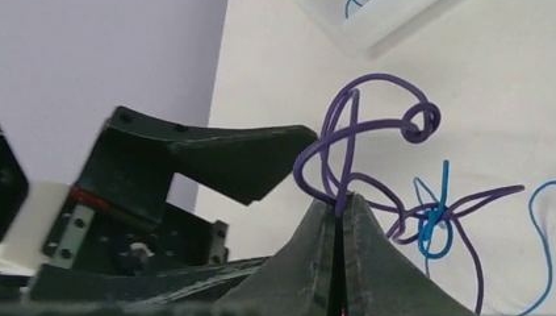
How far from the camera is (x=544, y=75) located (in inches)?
13.03

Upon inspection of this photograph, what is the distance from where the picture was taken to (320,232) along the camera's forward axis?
0.363ft

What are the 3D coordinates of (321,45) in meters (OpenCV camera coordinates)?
(0.043, -0.110, 0.549)

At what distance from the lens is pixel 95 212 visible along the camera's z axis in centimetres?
31.7

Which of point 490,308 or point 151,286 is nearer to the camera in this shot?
point 151,286

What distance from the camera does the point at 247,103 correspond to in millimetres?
670

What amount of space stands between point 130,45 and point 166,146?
0.45 metres

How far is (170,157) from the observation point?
1.113ft

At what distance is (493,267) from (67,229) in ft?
0.82

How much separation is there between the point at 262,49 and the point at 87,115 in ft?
0.79

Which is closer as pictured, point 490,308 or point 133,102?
point 490,308

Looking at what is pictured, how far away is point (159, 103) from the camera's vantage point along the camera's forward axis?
774mm

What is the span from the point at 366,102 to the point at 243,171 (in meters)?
0.17

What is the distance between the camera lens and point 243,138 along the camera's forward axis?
326 millimetres

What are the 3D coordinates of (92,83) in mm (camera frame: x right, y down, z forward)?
(-227, -93, 733)

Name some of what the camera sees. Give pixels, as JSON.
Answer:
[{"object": "knot", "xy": [434, 229]}]

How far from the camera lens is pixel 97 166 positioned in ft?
1.07

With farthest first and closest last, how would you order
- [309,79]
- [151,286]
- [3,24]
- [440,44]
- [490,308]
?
[3,24] → [309,79] → [440,44] → [490,308] → [151,286]
